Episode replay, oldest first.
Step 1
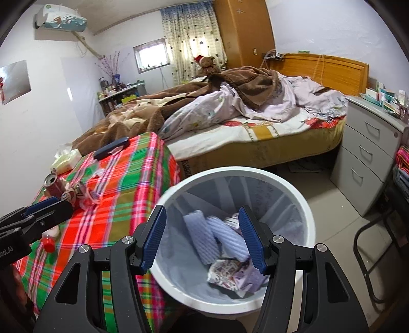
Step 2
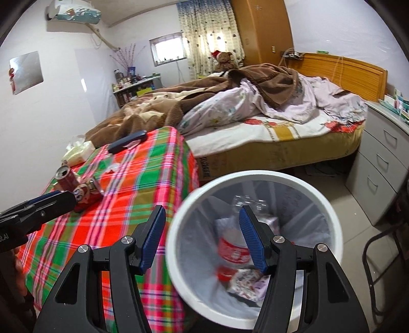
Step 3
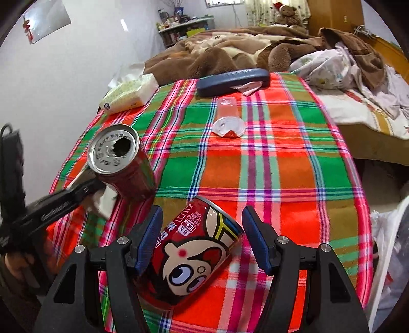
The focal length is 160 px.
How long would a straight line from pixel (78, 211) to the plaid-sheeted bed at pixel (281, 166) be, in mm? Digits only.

291

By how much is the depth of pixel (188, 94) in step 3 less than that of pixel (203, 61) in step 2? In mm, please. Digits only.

1806

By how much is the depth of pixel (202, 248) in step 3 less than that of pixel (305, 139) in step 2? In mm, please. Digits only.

468

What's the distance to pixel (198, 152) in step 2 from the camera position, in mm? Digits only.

614

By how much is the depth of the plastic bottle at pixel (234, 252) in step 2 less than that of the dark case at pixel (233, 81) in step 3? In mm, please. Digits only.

44

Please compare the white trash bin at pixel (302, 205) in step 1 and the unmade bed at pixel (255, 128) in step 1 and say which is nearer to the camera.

white trash bin

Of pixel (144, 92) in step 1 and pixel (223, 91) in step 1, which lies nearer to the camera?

pixel (223, 91) in step 1

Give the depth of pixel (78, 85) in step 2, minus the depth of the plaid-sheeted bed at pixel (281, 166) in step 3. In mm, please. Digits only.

1063

